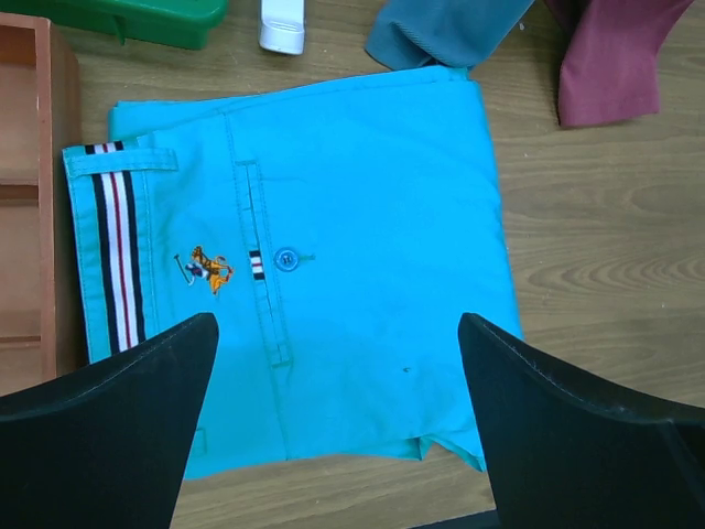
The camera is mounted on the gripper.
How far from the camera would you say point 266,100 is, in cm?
Close to 28.3cm.
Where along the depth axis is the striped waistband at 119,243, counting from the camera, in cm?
Approximately 23.8cm.
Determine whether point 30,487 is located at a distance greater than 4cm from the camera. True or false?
true
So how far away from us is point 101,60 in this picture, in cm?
Approximately 28.0cm.
